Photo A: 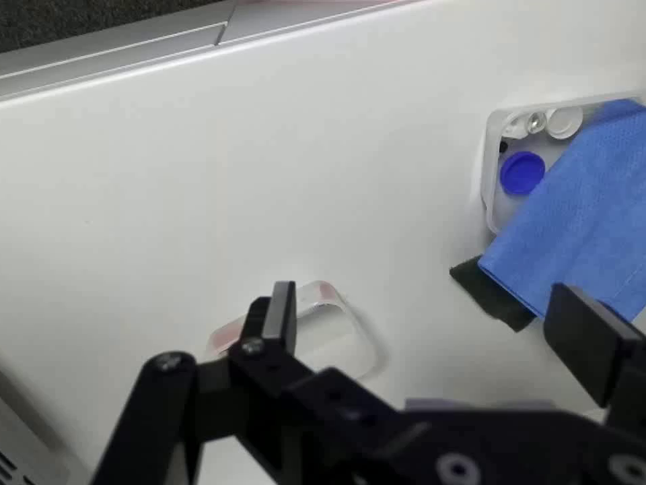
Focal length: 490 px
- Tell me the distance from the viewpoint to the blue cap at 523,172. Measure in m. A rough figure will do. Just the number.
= 0.43
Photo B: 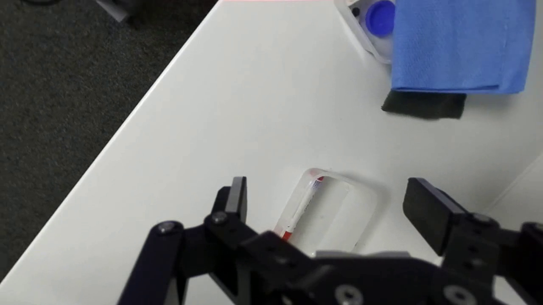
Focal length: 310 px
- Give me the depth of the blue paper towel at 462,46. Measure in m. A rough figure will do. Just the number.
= 0.33
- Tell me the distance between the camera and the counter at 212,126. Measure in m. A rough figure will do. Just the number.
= 0.37
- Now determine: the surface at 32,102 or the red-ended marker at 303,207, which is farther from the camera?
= surface at 32,102
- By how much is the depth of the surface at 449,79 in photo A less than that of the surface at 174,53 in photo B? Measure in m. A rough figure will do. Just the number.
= 0.63
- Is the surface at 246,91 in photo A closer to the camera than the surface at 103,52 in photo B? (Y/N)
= Y
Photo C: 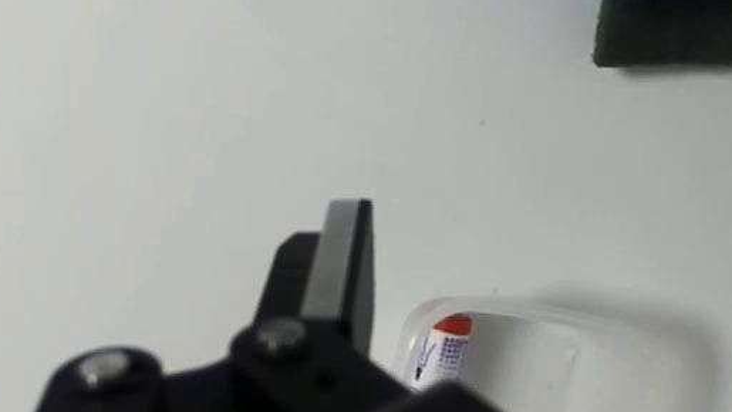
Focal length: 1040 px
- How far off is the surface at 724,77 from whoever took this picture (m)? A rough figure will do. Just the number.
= 0.45
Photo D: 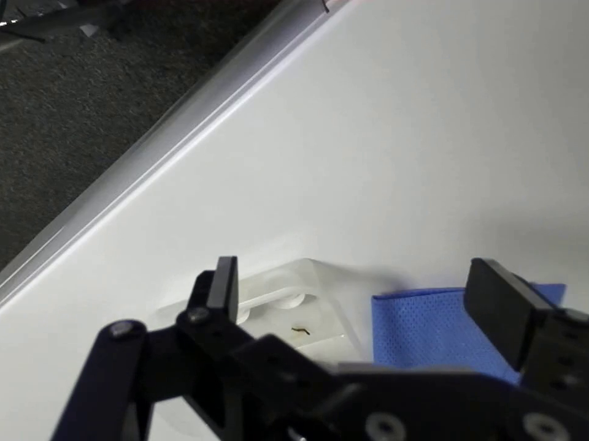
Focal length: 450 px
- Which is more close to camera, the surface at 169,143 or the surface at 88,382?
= surface at 88,382
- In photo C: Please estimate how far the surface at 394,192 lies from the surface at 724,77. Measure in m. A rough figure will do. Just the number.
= 0.16
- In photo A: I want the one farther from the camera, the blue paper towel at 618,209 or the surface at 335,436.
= blue paper towel at 618,209
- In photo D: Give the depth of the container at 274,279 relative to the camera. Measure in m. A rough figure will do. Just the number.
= 0.32
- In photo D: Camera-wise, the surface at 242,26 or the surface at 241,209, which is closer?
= surface at 241,209
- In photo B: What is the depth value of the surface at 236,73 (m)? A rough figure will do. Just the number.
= 0.36
